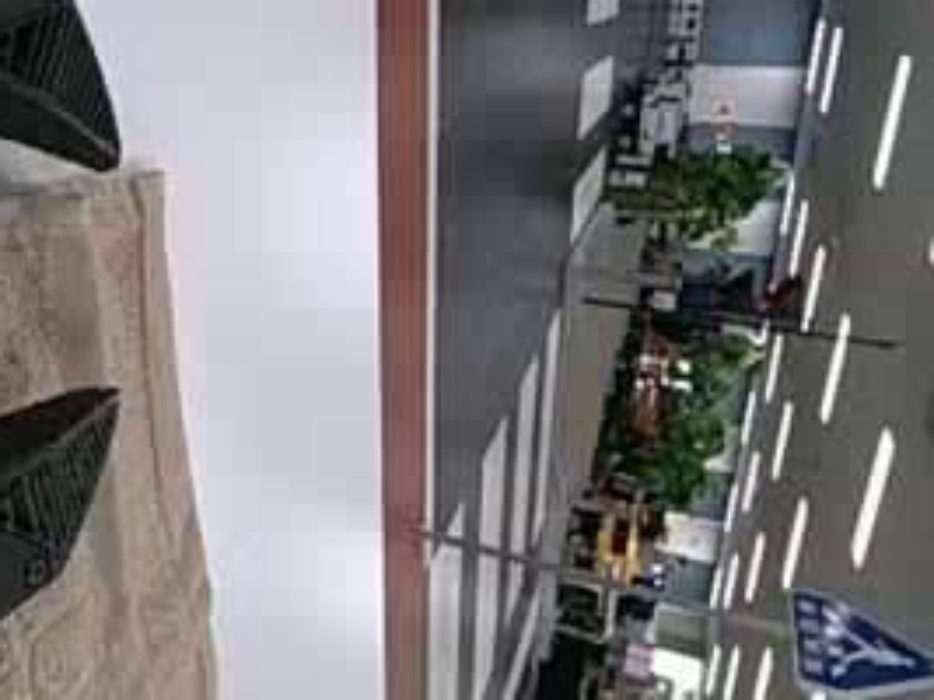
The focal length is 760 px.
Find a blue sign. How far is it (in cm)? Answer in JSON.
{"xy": [855, 652], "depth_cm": 273.3}
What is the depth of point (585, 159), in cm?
678.7
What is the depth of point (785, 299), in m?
6.010
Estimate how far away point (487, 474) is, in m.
4.746
